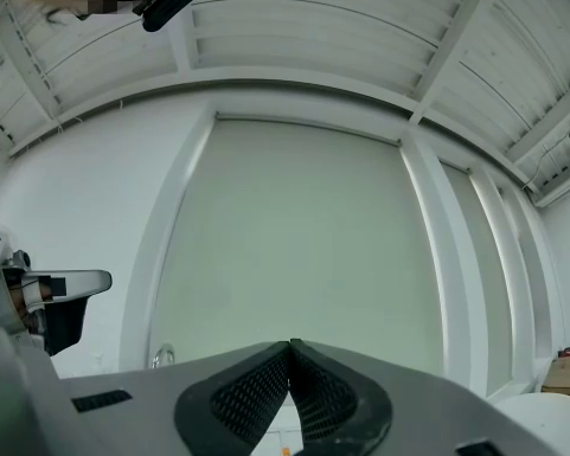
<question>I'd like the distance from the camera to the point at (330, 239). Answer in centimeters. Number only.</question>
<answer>86.0</answer>
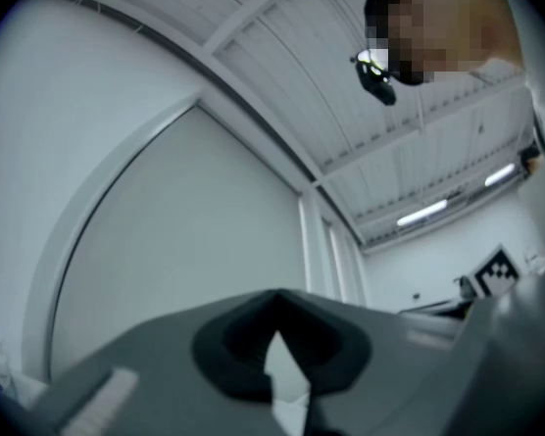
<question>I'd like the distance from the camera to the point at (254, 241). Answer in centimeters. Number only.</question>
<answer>93.7</answer>
